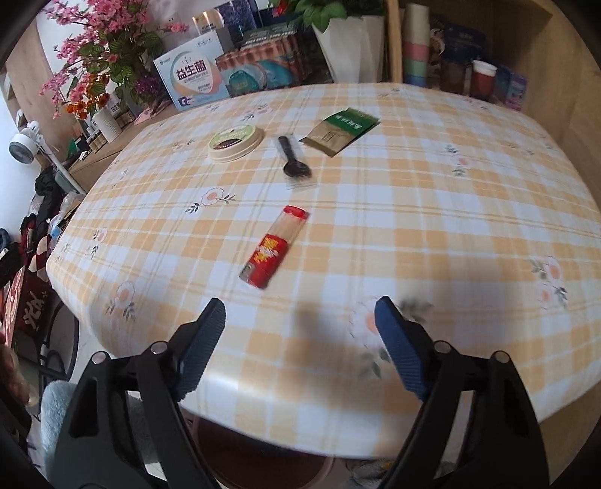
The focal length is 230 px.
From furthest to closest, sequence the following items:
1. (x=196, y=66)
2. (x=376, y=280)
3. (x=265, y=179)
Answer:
(x=196, y=66)
(x=265, y=179)
(x=376, y=280)

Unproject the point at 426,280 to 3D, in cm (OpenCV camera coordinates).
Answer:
(10.0, 3.2, 16.4)

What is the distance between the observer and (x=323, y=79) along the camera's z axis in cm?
52.3

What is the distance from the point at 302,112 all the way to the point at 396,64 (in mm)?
253

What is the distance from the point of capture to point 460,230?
7.14 inches

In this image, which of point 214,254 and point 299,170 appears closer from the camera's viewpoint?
point 214,254

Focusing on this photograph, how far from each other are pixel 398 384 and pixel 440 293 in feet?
0.25

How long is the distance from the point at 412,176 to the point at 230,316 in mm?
232

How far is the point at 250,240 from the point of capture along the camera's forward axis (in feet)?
0.72

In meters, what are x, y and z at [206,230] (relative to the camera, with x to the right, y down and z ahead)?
(-0.103, -0.012, 0.238)

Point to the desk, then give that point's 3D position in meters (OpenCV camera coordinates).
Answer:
(432, 226), at (0.122, -0.014, 0.190)

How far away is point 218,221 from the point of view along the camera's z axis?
0.24m

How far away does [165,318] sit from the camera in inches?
7.32

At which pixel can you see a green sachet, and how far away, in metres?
(340, 130), 0.283 metres

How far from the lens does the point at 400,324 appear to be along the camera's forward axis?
8.4cm

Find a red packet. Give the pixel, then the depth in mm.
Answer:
(272,246), 198 mm

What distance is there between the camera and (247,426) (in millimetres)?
132

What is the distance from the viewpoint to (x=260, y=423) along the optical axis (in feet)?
0.43

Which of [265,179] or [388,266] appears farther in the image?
[265,179]

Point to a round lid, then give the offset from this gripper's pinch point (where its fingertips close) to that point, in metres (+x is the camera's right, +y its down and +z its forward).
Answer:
(236, 142), offset (-0.094, -0.177, 0.172)

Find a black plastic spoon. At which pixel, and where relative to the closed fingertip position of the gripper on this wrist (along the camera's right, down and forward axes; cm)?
[295, 162], offset (-0.8, -13.2, 14.2)
